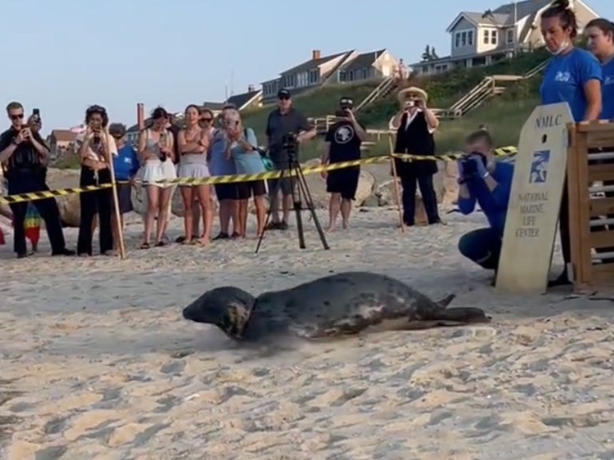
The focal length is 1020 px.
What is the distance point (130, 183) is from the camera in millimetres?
12361

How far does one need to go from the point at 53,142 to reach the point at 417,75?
36.7 m

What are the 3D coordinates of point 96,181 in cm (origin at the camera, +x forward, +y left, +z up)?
(1185, 245, 56)

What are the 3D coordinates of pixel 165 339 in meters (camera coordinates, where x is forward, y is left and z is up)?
(6.51, 0.90, -0.70)

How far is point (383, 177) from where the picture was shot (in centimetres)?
2163

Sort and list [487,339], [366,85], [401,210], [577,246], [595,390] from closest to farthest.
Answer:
[595,390], [487,339], [577,246], [401,210], [366,85]

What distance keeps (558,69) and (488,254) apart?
1.57 metres

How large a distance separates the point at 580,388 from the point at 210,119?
343 inches

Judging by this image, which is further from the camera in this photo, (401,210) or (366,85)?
(366,85)

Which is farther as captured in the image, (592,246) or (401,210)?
(401,210)

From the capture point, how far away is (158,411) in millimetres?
4694

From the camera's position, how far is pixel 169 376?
17.7 feet

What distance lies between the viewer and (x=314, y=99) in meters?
63.8

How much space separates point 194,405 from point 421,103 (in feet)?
28.6

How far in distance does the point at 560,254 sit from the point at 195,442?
5.87 metres

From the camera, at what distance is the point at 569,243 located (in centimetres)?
726

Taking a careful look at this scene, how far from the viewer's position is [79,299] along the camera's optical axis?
27.6 ft

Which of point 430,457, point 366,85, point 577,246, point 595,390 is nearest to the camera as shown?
point 430,457

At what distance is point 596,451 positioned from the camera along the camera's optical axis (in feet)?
11.6

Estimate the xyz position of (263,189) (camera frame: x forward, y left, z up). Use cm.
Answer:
(1292, 56, 51)

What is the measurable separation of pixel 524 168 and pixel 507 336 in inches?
80.7

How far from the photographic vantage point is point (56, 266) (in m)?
11.1

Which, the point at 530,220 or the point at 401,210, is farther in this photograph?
the point at 401,210
